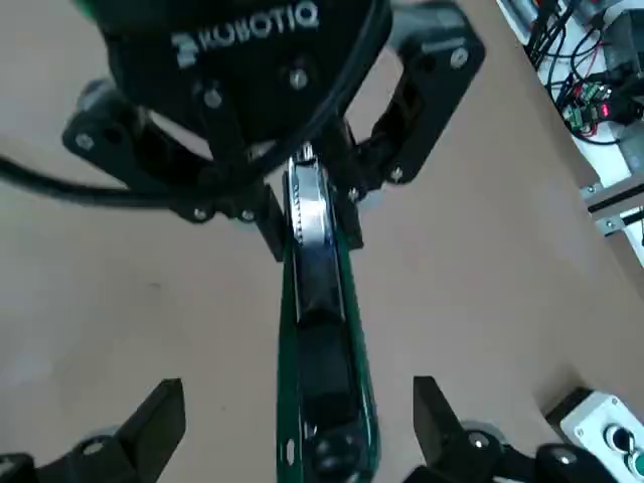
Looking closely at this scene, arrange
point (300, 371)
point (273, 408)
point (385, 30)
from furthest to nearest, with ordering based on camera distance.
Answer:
1. point (273, 408)
2. point (300, 371)
3. point (385, 30)

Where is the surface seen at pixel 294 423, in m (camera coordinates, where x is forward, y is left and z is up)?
(0.122, 0.009, -0.057)

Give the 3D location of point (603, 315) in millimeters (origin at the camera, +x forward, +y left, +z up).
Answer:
(559, -405, -105)

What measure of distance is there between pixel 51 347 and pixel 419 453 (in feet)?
1.799

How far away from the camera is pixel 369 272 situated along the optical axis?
581 mm

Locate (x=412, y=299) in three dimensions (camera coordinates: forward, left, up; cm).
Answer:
(57.1, -13.0, -8.2)

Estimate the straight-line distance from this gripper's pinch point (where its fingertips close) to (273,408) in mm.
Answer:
430

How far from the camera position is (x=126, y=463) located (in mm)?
88

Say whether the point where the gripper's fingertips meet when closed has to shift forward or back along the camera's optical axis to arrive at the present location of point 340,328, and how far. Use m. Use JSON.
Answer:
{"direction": "back", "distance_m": 0.022}

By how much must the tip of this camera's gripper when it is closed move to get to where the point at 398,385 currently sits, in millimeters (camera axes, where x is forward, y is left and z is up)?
(389, -115, -146)

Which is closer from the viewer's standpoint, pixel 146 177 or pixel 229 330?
pixel 146 177

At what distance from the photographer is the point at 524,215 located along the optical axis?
594mm

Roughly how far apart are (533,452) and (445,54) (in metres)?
0.588

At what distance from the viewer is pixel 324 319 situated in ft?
0.450

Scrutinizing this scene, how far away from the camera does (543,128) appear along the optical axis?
0.625 m

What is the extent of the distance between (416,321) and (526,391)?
7.03 inches

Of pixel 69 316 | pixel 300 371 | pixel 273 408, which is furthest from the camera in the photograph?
pixel 69 316

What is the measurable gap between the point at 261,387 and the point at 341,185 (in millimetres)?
471

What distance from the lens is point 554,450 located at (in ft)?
0.302

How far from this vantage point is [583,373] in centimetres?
54.3

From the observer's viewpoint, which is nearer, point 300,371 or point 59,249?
point 300,371

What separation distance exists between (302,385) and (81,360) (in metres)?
0.573

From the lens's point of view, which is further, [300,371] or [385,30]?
[300,371]

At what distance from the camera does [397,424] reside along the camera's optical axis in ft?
1.754

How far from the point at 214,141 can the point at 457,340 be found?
0.516m

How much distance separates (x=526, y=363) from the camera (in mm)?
548

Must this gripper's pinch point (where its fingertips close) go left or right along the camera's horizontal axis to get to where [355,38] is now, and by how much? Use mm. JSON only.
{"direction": "right", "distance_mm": 17}
